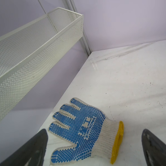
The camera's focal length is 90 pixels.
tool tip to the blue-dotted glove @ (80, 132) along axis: 0.094 metres
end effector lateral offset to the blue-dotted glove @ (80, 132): 0.036 metres left
